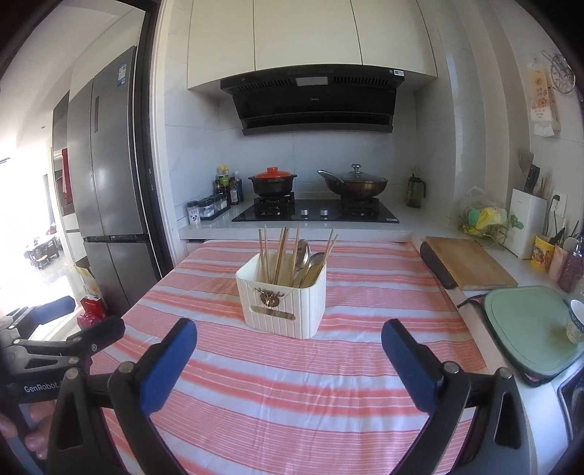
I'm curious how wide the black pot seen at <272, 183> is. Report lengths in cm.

20 centimetres

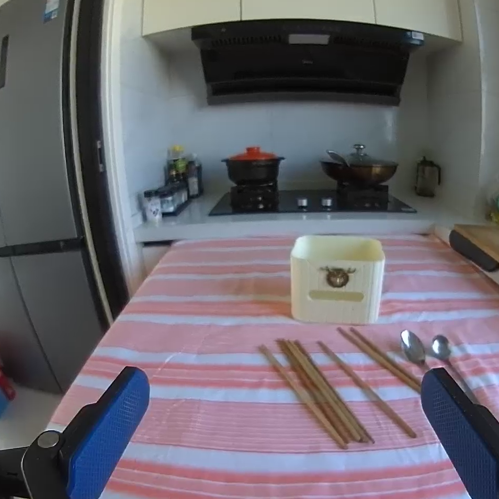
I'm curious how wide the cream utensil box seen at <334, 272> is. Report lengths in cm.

16 centimetres

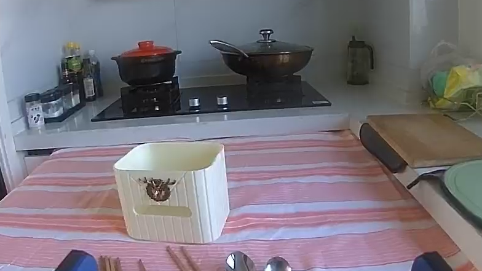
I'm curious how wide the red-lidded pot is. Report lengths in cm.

20 centimetres

